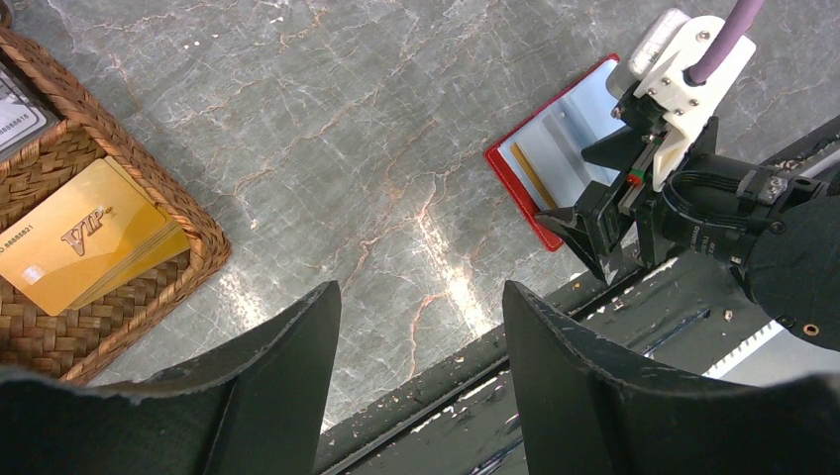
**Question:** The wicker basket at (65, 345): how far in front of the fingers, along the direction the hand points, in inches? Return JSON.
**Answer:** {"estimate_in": 1.7}

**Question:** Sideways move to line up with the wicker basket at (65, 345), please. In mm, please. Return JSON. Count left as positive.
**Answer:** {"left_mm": 232}

